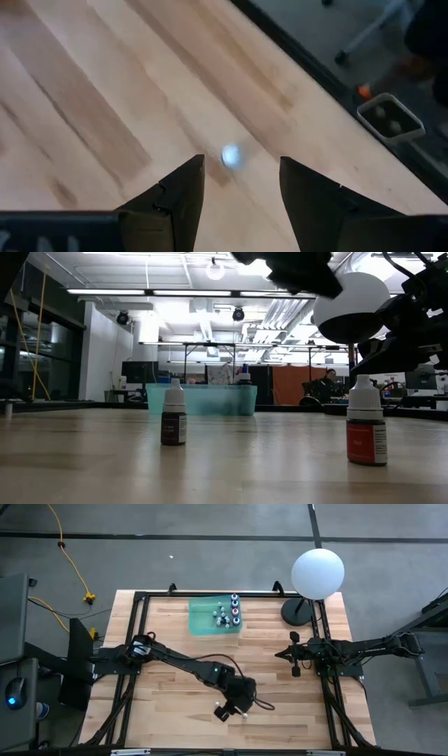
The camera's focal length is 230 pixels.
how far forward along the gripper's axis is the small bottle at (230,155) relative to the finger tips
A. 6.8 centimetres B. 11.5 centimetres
A
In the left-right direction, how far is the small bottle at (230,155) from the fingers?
Left by 0.6 centimetres
